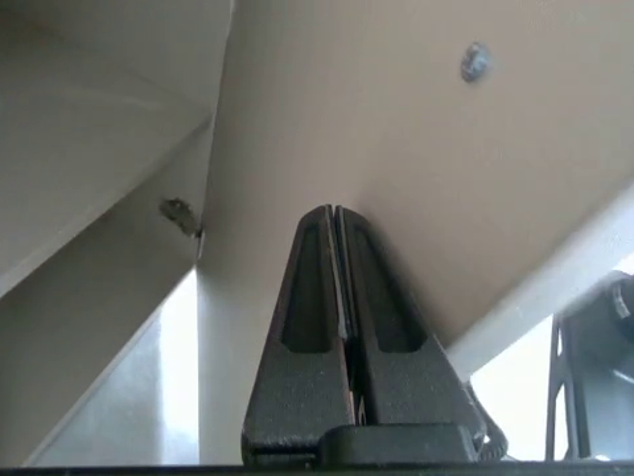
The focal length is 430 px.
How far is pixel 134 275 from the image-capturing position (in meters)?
0.595

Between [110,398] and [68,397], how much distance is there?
155mm

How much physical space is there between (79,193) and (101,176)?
1.03 inches

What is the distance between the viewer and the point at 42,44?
17.90 inches

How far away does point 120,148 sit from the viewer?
39.8 centimetres

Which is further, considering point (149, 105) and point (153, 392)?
point (153, 392)

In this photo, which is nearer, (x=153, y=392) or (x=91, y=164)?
(x=91, y=164)

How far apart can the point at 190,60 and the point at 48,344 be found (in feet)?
1.221

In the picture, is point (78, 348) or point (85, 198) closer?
point (85, 198)

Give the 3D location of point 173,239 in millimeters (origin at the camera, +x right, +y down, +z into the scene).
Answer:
(-206, 3, 613)

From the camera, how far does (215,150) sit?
17.85 inches

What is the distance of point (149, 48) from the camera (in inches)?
17.30

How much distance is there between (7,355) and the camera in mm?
482

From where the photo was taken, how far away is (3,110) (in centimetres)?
38.1

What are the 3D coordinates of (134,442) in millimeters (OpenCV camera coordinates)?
(-262, 293, 603)

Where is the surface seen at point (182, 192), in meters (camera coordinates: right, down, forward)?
(-0.172, -0.058, 0.547)

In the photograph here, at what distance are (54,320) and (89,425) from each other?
0.176 m

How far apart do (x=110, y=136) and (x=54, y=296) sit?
0.260 m

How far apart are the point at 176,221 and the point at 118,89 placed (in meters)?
0.186

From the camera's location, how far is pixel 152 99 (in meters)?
0.454

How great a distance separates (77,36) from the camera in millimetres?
459
